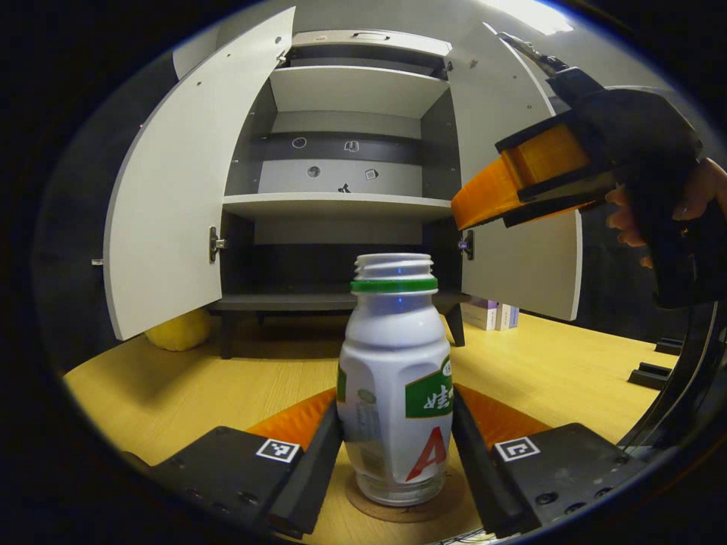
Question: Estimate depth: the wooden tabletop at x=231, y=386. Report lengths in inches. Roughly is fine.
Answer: 12

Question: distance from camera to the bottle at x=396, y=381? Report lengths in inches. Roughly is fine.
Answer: 3

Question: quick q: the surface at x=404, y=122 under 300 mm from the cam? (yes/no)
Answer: no

